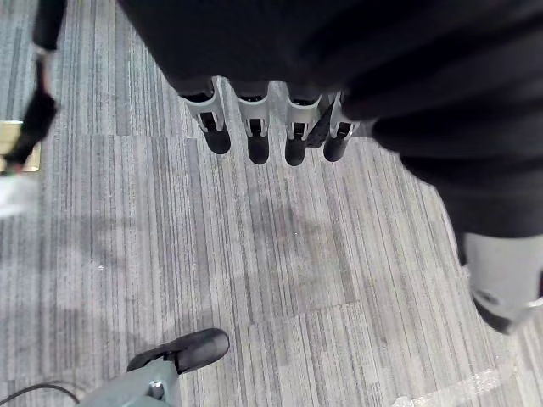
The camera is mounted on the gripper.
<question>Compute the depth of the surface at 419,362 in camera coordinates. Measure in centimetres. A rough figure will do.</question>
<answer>68</answer>
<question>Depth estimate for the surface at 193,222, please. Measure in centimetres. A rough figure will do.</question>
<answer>60</answer>
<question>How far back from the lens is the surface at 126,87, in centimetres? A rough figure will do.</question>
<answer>63</answer>
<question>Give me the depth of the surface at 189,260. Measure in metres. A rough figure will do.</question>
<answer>0.58</answer>
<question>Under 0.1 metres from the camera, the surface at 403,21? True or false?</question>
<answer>True.</answer>
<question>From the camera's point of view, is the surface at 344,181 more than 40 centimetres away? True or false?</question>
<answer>True.</answer>
